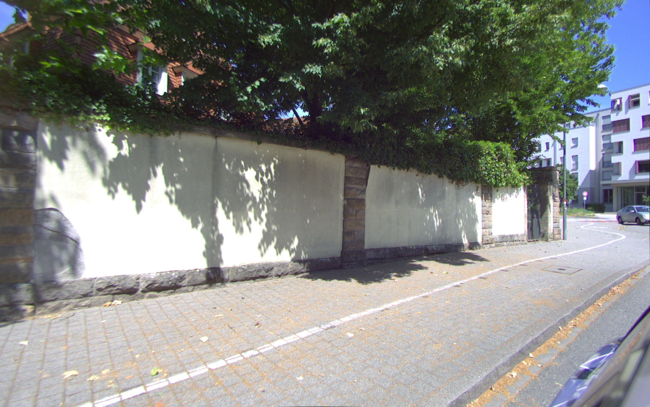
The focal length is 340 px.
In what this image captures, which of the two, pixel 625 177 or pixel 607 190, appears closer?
pixel 625 177

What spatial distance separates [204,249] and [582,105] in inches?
538

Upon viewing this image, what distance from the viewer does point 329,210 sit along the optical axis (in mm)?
6701

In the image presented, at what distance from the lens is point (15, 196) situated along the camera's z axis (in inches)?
153

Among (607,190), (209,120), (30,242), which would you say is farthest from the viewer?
(607,190)

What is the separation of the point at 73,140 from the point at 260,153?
2617mm

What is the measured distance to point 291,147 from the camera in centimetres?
620

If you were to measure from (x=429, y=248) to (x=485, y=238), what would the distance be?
2.73m

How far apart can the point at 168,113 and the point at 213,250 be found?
2.31 m

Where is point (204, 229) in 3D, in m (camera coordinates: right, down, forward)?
(-1.80, 0.44, 5.23)

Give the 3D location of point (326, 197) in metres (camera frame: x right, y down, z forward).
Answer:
(0.11, -0.05, 6.65)

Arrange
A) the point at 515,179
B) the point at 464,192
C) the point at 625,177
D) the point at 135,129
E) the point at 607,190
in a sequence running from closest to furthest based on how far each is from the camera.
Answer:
the point at 135,129 → the point at 464,192 → the point at 515,179 → the point at 625,177 → the point at 607,190

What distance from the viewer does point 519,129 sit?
41.0ft

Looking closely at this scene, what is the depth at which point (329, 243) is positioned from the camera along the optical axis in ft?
21.8

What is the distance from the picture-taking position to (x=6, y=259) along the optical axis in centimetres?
382

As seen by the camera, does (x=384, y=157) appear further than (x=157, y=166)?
Yes

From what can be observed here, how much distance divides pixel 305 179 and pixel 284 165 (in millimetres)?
518

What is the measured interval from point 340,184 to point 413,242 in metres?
2.63

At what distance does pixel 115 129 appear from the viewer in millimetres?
4528

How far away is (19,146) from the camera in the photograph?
390cm

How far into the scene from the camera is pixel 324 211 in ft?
21.8

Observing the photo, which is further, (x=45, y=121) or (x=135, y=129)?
(x=135, y=129)

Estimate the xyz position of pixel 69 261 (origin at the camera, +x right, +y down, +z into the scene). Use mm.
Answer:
(-3143, 742, 4201)
